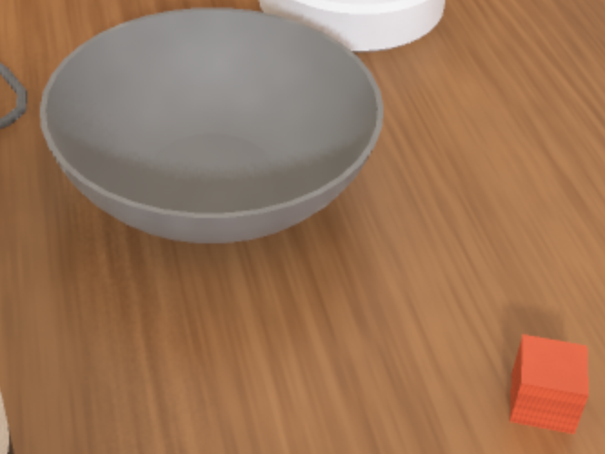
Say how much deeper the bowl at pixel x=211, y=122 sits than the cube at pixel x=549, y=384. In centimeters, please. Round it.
15 centimetres

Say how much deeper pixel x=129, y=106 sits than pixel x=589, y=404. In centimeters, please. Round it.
11 centimetres

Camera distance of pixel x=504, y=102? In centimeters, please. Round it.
64 centimetres

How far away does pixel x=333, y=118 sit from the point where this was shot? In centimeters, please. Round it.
58 centimetres

